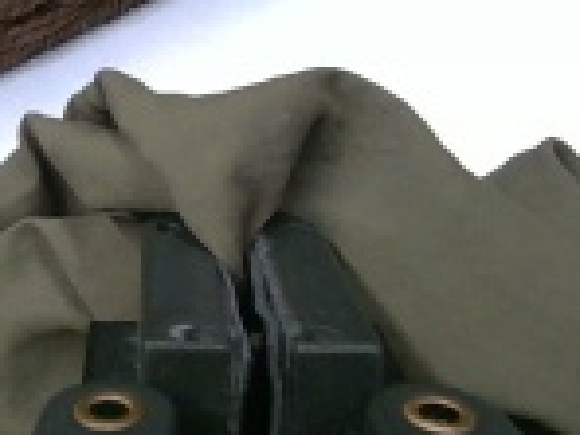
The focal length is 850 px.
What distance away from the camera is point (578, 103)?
0.254 meters

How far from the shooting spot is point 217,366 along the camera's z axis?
0.257ft

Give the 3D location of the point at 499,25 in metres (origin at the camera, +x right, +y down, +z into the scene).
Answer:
(0.062, -0.059, 0.275)

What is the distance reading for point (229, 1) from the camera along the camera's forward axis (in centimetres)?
28.7

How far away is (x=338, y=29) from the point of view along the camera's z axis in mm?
277

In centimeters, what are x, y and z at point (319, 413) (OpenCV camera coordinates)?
(0.2, 1.8, 8.0)

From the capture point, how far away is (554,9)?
0.279 m

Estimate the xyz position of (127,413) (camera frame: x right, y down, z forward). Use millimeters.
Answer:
(-14, 17, 71)

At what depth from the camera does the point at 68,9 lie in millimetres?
265

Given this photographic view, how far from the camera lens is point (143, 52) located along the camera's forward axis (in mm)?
273

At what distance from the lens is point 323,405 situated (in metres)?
0.080

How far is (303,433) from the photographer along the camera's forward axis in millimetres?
80
